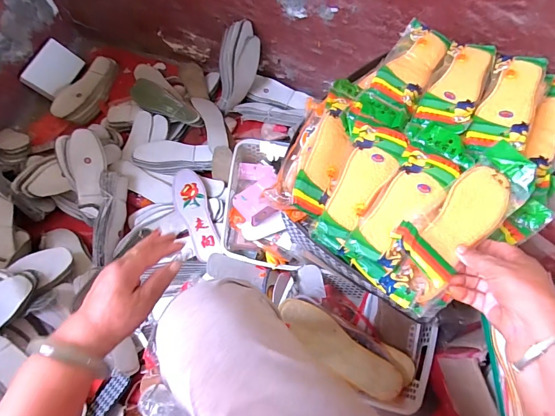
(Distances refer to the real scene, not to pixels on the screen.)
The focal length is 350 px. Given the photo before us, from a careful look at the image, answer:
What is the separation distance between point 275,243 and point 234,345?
1.431 feet

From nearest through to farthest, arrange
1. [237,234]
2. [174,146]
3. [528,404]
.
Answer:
[528,404], [237,234], [174,146]

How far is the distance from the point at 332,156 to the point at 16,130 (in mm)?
938

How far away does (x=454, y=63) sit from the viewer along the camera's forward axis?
1.813 ft

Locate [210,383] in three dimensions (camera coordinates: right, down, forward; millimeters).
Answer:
(-58, 151, 300)

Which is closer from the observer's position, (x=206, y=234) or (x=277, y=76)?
(x=206, y=234)

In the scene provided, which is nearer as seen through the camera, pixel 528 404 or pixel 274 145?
pixel 528 404

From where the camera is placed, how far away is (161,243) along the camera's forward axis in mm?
391

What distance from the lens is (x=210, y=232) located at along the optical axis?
79.8 cm

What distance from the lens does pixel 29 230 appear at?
83.7 cm

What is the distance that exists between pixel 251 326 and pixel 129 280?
4.98 inches

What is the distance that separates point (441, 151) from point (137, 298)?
0.430 metres

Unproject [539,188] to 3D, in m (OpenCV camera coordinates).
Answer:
(0.352, -0.027, 0.469)

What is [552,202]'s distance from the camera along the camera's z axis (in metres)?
0.748

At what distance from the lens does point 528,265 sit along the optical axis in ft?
1.125

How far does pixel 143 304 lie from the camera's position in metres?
0.340

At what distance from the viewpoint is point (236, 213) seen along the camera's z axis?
0.769m

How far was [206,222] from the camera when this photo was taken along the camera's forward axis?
0.811 meters

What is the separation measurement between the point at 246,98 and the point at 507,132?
2.206ft

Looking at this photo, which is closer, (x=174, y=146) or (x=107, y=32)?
(x=174, y=146)

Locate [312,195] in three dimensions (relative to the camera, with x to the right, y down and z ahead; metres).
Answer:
(0.049, -0.018, 0.489)

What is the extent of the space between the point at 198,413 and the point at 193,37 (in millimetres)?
952

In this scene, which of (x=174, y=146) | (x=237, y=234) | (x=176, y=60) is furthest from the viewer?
(x=176, y=60)
